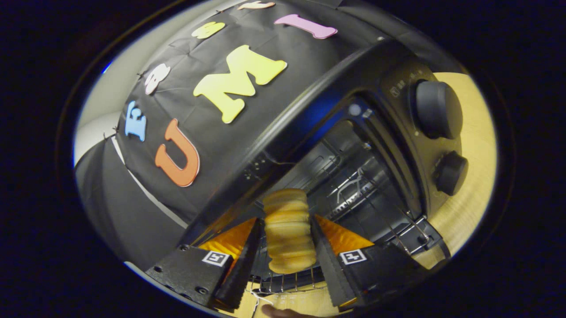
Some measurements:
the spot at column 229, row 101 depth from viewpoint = 18.6 inches
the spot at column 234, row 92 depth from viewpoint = 18.2 inches
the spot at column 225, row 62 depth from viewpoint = 17.2 inches
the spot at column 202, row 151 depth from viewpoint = 20.7 inches
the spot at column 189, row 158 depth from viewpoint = 21.3 inches
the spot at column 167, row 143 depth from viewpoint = 21.5 inches
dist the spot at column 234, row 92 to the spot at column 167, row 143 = 18.1 inches
